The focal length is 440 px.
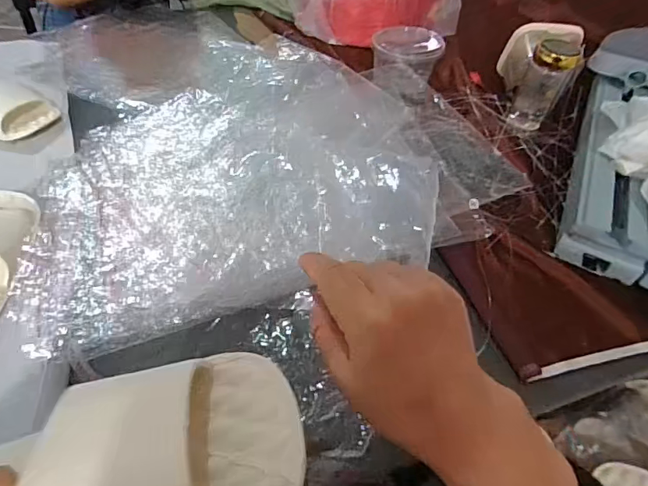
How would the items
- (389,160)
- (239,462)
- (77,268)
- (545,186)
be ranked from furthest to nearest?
1. (545,186)
2. (389,160)
3. (77,268)
4. (239,462)

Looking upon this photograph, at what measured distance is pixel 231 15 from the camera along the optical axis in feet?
3.247

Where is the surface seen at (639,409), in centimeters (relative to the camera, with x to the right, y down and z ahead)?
(45.5, 24.1, 70.2)

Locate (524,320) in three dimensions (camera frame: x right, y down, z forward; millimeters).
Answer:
(203, 77, 475)

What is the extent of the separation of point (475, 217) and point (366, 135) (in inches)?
7.01

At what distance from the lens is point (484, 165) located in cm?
60.2

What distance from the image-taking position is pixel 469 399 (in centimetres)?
23.7

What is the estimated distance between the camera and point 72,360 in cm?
38.5

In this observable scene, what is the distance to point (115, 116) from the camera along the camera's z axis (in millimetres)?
641

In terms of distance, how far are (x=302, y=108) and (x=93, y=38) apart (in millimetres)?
555

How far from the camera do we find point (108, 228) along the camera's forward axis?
1.602 ft

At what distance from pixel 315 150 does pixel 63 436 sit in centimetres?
44.8

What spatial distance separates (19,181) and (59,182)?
0.053 meters

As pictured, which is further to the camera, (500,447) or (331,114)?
(331,114)

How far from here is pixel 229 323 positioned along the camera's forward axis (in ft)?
1.419

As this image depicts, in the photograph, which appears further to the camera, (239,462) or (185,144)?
(185,144)

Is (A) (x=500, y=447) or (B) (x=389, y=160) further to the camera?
(B) (x=389, y=160)

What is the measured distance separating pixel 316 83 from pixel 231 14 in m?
0.498

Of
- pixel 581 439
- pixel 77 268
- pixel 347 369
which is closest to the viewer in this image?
pixel 347 369

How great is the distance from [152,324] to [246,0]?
884 millimetres

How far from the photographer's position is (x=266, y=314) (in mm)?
435

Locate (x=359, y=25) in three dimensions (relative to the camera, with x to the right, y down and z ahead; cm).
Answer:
(7.2, -44.7, 88.4)

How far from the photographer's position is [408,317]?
9.19 inches
